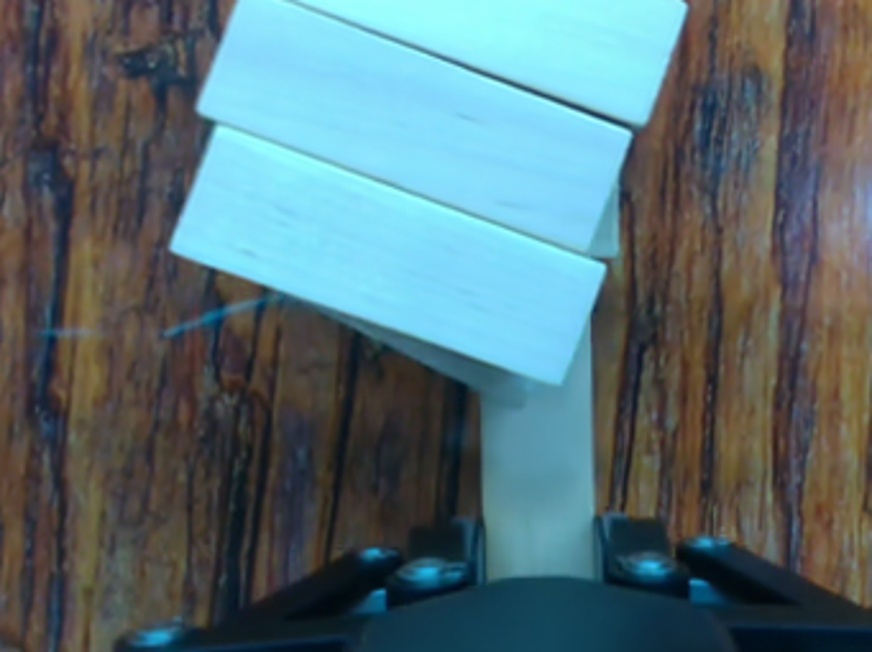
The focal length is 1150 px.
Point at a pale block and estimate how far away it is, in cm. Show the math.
Pixel: (290, 226)
Edge pixels: (193, 187), (582, 329)
Span in pixels = sqrt((582 - 193)^2 + (329 - 187)^2) = 414 px
Real span: about 7.5 cm
Distance = focal length * real span / span in pixels = 1150 * 7.5 / 414 = 20.8 cm
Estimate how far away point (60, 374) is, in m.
0.29
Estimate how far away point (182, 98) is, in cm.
29.3
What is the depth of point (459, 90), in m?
0.21
